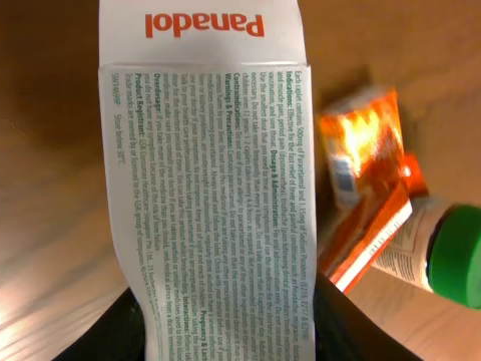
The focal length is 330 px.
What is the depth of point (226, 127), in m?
0.074
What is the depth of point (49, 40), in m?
0.137
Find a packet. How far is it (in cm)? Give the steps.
Location: (203, 70)
Edges: (107, 181), (312, 178)
Size in pixels = sqrt((312 - 107)^2 + (181 - 178)^2) = 205 px
Physical size ≈ 4.7 cm
Distance from the camera = focal length * physical size / size in pixels = 330 * 4.7 / 205 = 7.6 cm
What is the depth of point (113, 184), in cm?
7.3
